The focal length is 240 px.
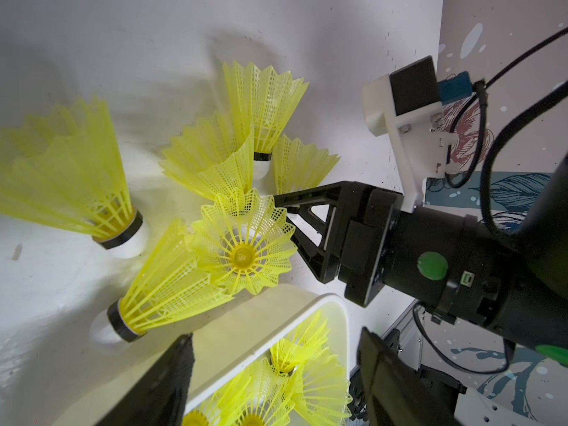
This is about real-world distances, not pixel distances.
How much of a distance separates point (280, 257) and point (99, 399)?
129 millimetres

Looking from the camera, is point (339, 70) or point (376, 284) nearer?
point (376, 284)

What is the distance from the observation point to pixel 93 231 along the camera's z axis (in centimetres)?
12.0

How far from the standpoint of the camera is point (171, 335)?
18.0 centimetres

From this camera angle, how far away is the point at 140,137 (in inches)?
5.81

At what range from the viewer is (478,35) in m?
0.536

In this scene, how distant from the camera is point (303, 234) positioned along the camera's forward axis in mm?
183

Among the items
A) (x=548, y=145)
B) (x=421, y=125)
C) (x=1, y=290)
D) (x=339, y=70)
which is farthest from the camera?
(x=548, y=145)

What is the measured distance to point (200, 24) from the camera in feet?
0.537

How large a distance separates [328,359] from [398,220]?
0.170m

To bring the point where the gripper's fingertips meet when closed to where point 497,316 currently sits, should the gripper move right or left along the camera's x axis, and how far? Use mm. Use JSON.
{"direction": "right", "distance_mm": 112}

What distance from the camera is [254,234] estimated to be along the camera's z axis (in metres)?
0.199

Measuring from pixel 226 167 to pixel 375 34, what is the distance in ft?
1.081

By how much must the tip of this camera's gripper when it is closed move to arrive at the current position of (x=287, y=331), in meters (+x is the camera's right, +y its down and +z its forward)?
(0.004, 0.031, 0.077)

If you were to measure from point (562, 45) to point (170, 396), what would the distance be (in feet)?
2.512

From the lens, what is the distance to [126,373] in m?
0.156

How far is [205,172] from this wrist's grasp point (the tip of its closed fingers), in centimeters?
9.0

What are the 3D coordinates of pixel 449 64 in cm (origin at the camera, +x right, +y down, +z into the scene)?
(40.1, -33.8, 58.0)

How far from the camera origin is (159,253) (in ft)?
0.452

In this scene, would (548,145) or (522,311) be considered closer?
(522,311)

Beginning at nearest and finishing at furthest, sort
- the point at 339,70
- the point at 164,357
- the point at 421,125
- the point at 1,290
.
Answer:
the point at 164,357
the point at 1,290
the point at 421,125
the point at 339,70

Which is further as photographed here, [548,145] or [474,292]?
[548,145]

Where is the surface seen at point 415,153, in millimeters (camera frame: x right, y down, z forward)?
(90, -38, 164)

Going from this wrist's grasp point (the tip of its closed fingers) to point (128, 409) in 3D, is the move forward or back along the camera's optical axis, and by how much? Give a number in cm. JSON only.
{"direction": "back", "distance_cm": 3.6}

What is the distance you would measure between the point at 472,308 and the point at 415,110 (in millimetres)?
114

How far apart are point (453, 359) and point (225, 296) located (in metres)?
0.800

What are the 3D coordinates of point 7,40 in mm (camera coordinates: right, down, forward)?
(-127, -74, 105)
